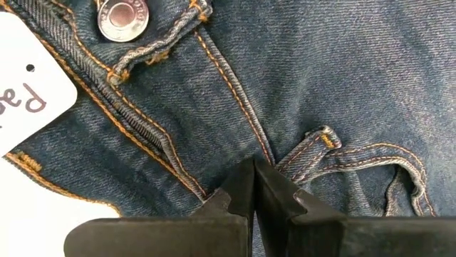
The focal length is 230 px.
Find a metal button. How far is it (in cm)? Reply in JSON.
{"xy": [122, 13], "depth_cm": 8.7}
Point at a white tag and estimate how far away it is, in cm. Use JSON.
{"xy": [38, 93], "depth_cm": 8.5}
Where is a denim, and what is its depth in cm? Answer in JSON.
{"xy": [304, 84], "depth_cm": 10.6}
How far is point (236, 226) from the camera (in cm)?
3.5
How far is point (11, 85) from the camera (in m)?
0.083
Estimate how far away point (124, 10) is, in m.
0.086
